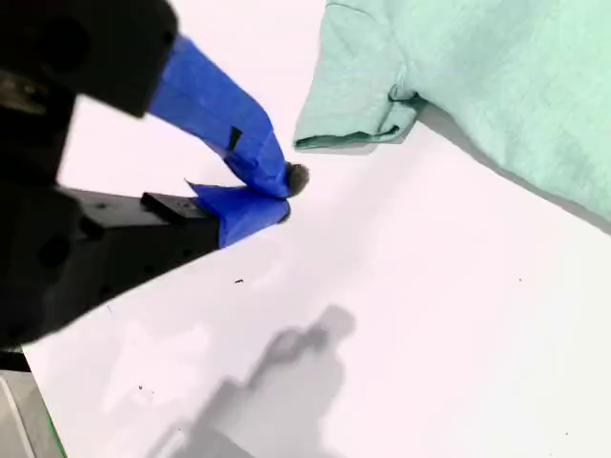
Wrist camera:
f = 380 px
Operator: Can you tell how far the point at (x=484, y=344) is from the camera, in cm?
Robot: around 13.1 cm
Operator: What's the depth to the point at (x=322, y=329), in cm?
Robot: around 16.6 cm
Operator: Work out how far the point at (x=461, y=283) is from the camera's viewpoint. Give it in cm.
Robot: around 14.0 cm
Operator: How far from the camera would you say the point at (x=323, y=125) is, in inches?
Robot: around 6.9 in
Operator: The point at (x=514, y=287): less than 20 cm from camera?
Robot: yes
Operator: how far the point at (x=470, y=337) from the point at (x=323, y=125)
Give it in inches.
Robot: around 4.3 in
